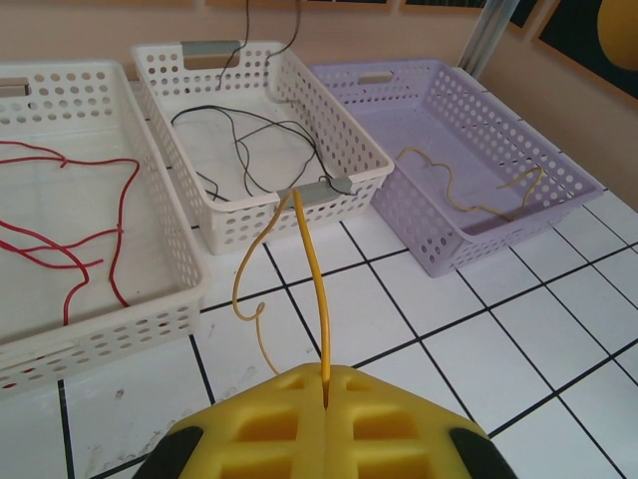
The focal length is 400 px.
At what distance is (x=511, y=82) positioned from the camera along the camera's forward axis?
2.680 feet

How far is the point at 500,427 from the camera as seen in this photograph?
345mm

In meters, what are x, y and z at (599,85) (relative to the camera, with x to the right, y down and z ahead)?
(0.496, -0.274, 0.685)

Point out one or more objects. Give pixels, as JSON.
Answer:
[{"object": "yellow cable", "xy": [319, 289]}]

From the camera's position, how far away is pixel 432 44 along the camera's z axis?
79.8cm

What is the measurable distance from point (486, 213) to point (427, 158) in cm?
12.0

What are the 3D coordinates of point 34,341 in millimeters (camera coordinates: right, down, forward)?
(-170, 60, 235)

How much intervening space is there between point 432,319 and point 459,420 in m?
0.355

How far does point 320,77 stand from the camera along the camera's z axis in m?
0.550

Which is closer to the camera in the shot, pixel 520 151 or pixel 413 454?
pixel 413 454

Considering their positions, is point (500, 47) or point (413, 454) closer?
point (413, 454)

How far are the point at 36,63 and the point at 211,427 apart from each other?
1.624ft

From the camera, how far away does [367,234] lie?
0.465 meters

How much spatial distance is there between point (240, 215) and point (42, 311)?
0.597ft

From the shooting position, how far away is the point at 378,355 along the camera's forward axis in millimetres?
366

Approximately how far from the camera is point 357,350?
36.4cm

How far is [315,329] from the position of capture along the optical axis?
37.0 centimetres

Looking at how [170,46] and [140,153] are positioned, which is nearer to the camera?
[140,153]
